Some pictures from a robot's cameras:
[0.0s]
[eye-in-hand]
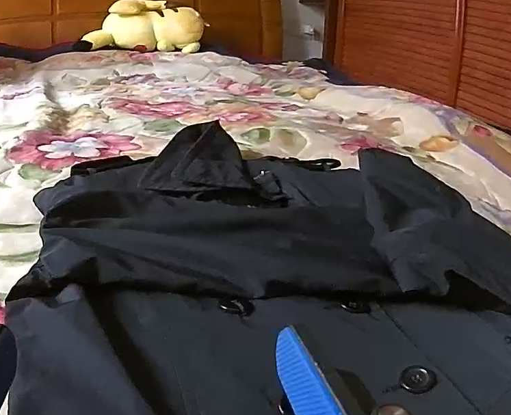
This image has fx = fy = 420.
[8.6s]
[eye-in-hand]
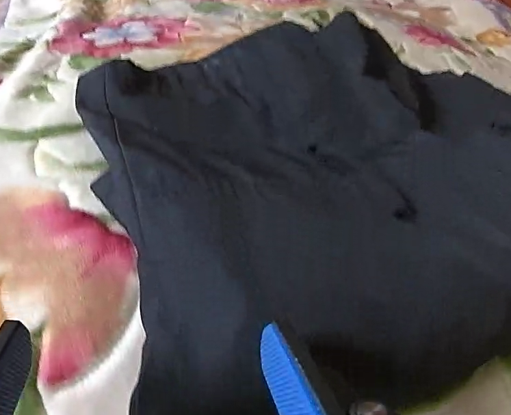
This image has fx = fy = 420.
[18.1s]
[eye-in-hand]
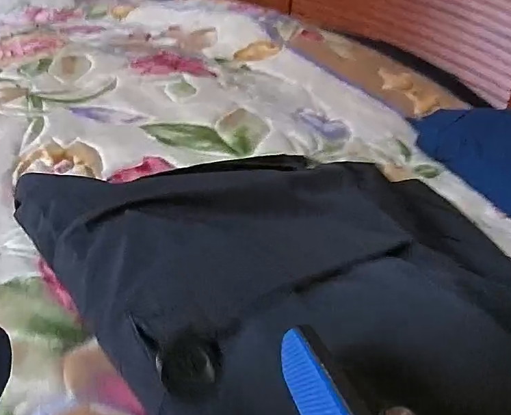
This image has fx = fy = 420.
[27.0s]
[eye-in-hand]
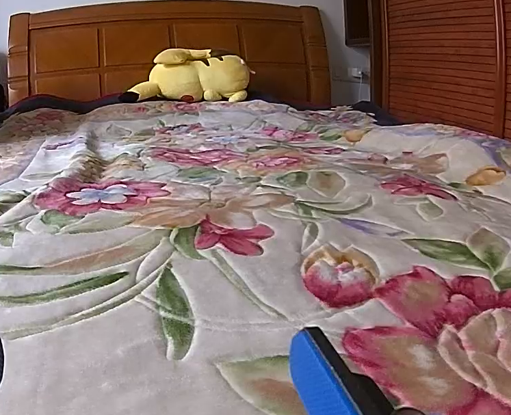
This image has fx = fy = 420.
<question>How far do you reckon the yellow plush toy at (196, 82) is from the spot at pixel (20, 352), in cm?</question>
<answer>137.3 cm</answer>
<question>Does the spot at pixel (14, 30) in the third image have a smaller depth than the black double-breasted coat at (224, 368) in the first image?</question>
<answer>No</answer>
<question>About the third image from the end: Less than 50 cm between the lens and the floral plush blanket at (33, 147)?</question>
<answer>Yes</answer>
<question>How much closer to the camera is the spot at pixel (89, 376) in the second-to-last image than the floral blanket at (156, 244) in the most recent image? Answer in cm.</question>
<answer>24.9 cm</answer>
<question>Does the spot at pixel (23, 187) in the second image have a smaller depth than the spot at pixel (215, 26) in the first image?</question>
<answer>Yes</answer>
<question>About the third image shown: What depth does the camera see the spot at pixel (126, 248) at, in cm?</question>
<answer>20.0 cm</answer>
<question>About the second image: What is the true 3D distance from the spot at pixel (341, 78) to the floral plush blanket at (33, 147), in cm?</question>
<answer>24.0 cm</answer>
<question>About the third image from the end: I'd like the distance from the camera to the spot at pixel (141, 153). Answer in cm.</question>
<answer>22.7 cm</answer>
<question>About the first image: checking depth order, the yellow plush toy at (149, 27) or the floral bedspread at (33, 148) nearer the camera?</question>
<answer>The floral bedspread</answer>
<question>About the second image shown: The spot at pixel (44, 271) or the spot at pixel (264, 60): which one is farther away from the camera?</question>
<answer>The spot at pixel (264, 60)</answer>
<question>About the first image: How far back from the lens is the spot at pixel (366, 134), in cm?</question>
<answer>83.8 cm</answer>
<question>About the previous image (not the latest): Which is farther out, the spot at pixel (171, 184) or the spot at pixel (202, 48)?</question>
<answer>The spot at pixel (202, 48)</answer>
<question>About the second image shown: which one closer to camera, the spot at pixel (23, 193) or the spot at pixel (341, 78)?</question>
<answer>The spot at pixel (23, 193)</answer>
